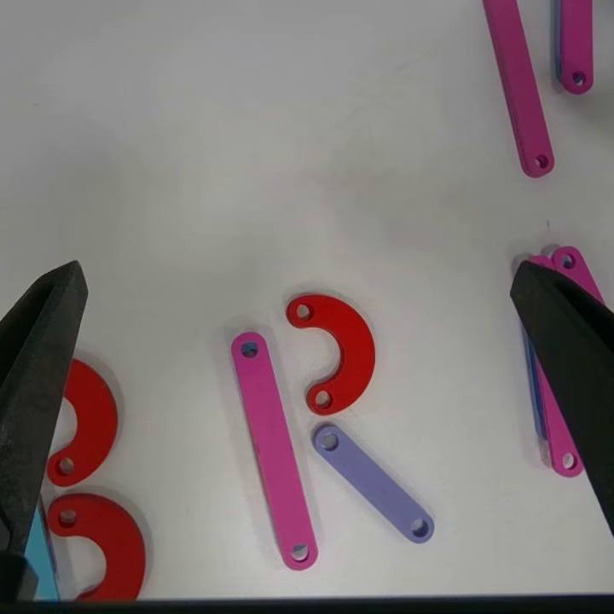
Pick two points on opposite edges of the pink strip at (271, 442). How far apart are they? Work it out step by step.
Actual size: about 13.2 cm
Opposite edges: (245, 333), (302, 569)
Size in pixels = sqrt((302 - 245)^2 + (569 - 333)^2) = 243 px
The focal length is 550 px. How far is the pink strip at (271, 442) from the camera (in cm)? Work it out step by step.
Distance = focal length * actual size / size in pixels = 550 * 13.2 / 243 = 29.9 cm
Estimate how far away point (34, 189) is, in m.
0.310
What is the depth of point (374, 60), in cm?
34.1
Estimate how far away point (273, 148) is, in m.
0.327
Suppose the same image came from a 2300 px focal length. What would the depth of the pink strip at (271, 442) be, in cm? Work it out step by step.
Distance = focal length * actual size / size in pixels = 2300 * 13.2 / 243 = 124.9 cm
